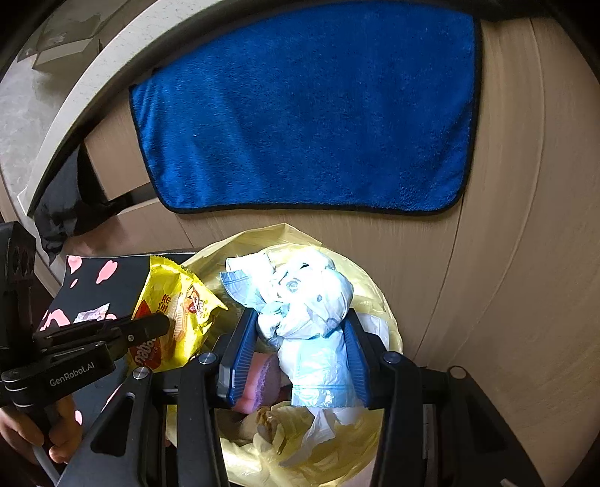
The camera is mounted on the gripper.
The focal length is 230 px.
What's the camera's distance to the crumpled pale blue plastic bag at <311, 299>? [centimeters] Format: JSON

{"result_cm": 10.1}

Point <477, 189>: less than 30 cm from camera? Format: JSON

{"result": true}

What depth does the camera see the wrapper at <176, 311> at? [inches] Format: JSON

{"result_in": 6.4}

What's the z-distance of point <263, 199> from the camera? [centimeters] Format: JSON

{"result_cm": 24.2}

